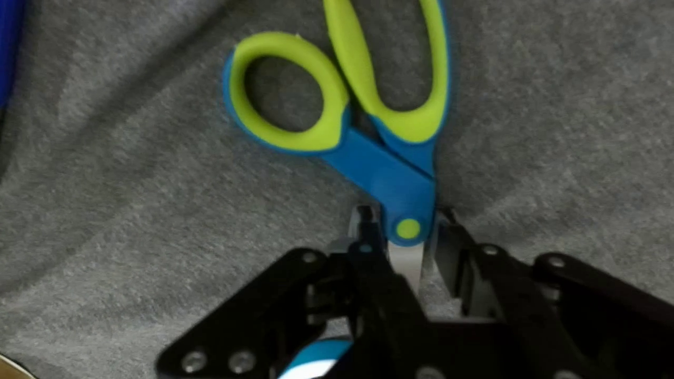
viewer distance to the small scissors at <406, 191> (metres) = 0.154
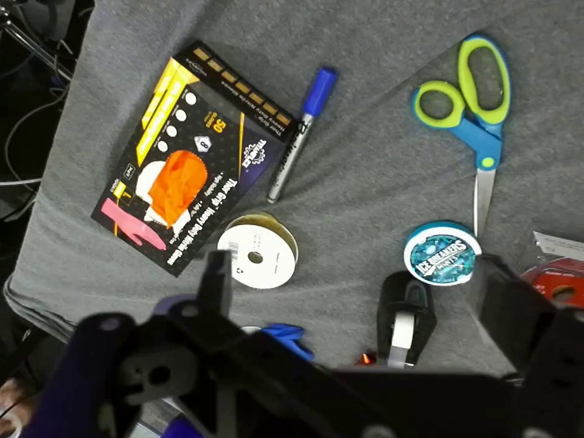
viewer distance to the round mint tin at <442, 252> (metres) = 0.499
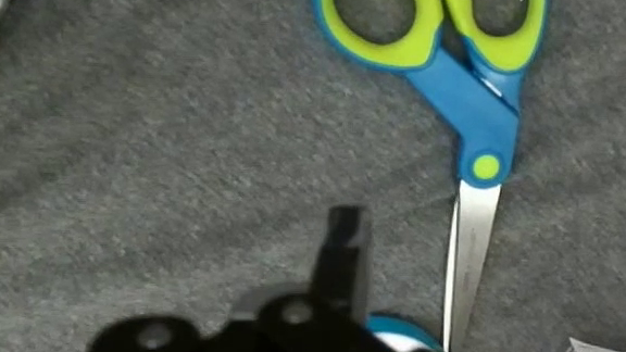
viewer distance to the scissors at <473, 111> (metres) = 0.283
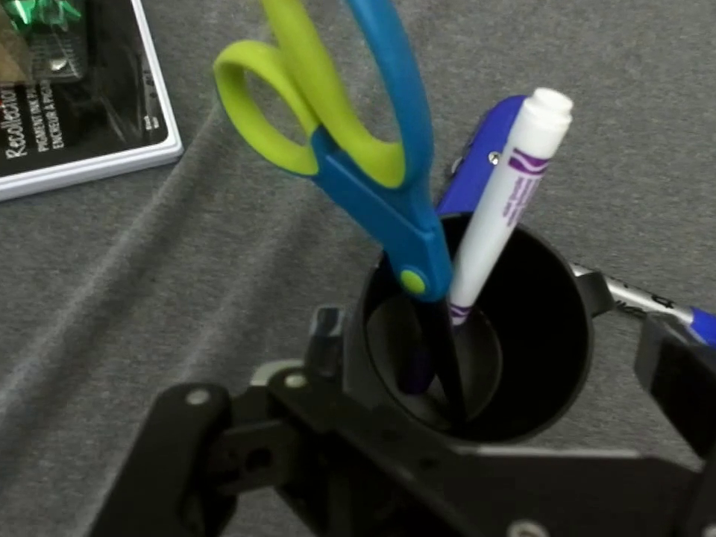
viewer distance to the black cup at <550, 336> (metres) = 0.218
